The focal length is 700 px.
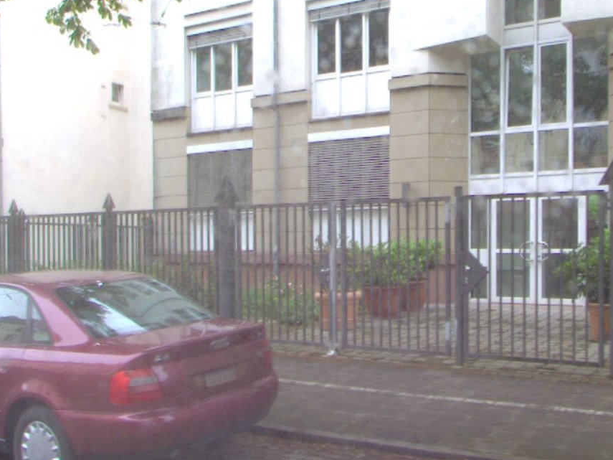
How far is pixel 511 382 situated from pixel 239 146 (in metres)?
11.7

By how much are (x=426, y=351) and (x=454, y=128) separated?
704 centimetres

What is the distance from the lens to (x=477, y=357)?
8.09 meters

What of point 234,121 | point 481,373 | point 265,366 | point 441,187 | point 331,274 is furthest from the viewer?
point 234,121

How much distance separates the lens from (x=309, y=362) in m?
8.80

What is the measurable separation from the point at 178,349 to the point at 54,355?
839 millimetres

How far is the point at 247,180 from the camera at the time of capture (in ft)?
57.8

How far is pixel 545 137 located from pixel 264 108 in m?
6.63

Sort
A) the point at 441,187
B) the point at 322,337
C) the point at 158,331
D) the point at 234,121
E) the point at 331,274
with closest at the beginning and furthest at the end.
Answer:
the point at 158,331
the point at 331,274
the point at 322,337
the point at 441,187
the point at 234,121

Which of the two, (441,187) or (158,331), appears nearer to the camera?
(158,331)

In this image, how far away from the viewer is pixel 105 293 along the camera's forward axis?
247 inches

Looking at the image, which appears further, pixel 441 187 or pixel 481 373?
pixel 441 187

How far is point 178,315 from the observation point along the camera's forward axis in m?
5.50

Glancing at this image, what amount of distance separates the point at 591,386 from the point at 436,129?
339 inches

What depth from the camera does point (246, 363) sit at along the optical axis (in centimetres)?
512

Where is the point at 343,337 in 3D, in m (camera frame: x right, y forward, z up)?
(0.58, 10.67, -1.58)

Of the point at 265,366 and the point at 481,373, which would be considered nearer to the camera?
the point at 265,366

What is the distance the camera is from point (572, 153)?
1370cm

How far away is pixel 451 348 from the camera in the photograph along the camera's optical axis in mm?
8310

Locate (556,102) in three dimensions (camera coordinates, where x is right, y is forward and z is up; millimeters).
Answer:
(5793, 16051, 2829)

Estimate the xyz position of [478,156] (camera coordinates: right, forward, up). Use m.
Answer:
(4.00, 16.16, 1.63)

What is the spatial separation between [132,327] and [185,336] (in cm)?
41

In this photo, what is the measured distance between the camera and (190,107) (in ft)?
61.6
